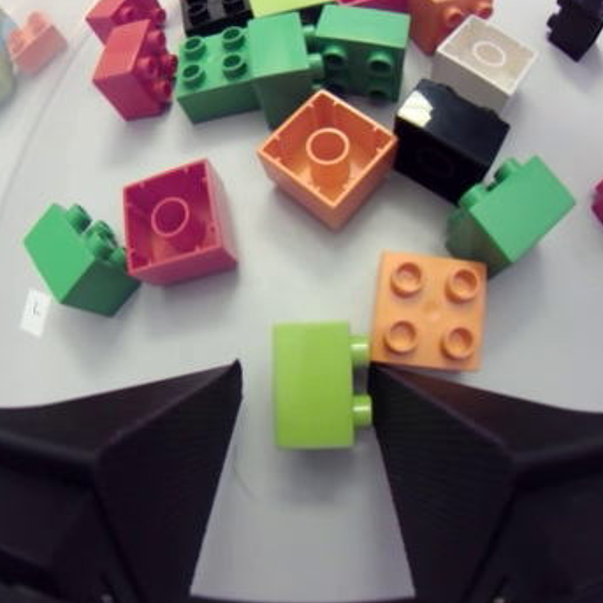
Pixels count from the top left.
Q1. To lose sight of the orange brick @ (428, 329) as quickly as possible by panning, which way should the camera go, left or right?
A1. left

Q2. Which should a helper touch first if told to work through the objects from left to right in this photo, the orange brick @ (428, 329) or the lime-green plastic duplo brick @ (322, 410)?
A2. the lime-green plastic duplo brick

